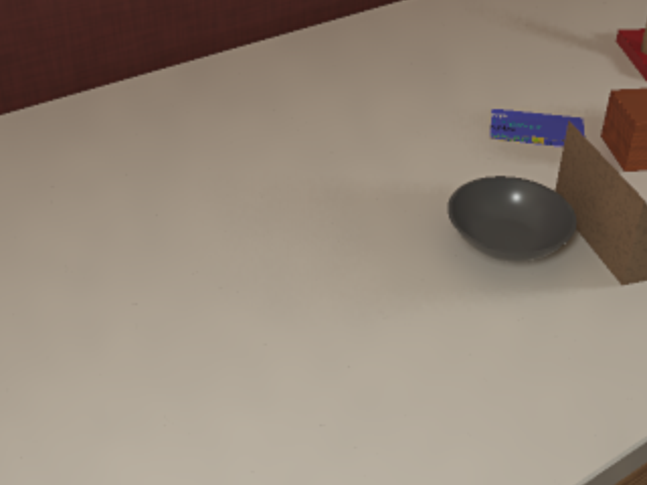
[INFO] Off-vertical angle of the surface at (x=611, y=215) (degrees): 0
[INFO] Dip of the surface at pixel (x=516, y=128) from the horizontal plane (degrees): 0
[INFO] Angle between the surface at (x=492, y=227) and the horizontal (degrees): 2
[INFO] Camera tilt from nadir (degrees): 50
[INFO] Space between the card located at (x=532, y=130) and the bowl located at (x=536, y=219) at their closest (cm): 9.9
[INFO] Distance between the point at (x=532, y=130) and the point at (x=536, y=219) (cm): 14.4
